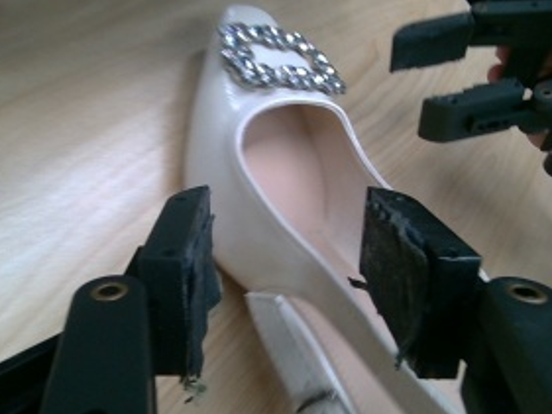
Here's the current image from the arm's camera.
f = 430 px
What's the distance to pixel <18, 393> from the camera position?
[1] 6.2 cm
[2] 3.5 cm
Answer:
[1] 6.2 cm
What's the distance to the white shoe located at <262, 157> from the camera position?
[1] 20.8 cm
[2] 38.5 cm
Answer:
[1] 20.8 cm
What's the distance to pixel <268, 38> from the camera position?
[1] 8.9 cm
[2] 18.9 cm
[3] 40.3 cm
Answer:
[2] 18.9 cm
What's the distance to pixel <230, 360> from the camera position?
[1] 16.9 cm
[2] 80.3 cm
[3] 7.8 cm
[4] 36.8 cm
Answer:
[1] 16.9 cm
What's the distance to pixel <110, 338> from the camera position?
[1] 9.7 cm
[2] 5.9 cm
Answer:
[2] 5.9 cm
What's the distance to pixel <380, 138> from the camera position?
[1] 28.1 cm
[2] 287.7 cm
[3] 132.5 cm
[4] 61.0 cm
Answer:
[1] 28.1 cm
